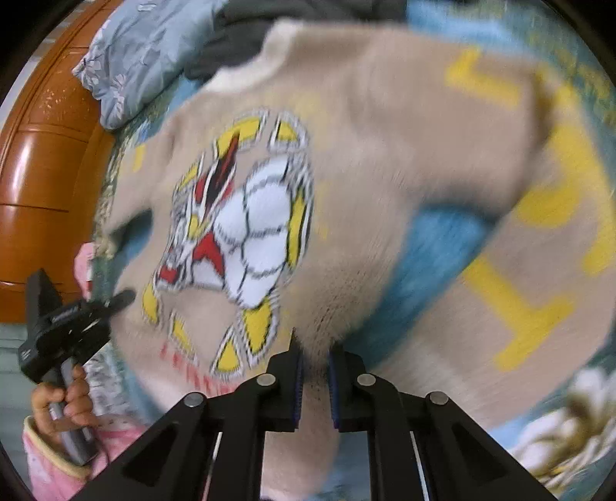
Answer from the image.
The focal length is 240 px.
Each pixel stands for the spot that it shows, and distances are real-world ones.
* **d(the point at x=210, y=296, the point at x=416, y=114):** 18.4 cm
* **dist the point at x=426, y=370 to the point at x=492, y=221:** 7.9 cm
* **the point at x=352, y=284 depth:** 11.5 cm
